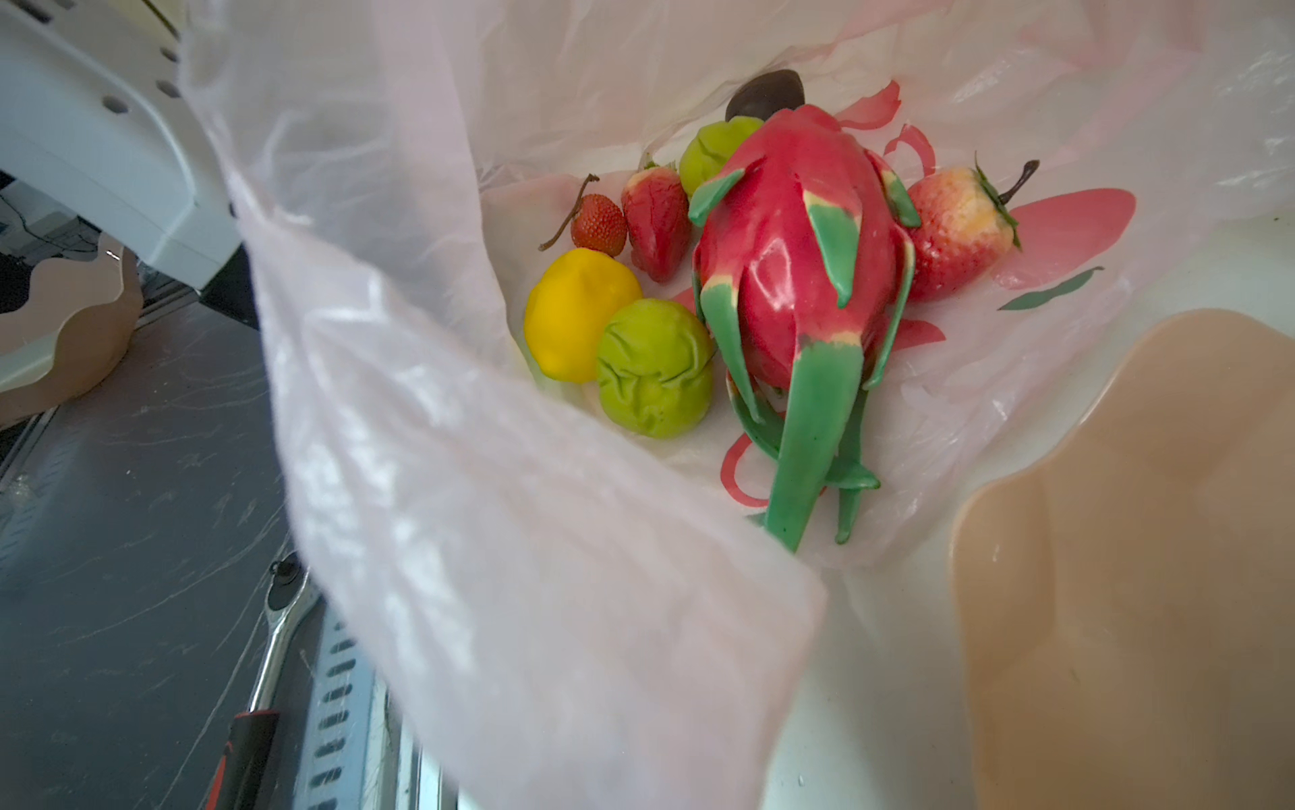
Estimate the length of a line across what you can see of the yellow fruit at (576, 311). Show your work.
Actual size: about 7.5 cm
Edges: (542, 371), (608, 256)
Size in the image = sqrt((608 - 542)^2 + (371 - 256)^2) = 133 px
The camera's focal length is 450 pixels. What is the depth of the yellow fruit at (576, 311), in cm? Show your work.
Distance = focal length * actual size / size in the image = 450 * 7.5 / 133 = 25.4 cm
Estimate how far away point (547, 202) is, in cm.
29.3
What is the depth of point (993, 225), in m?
0.211
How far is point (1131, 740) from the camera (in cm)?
14.0
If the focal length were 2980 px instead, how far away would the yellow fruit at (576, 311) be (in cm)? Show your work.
Distance = focal length * actual size / size in the image = 2980 * 7.5 / 133 = 168.0 cm
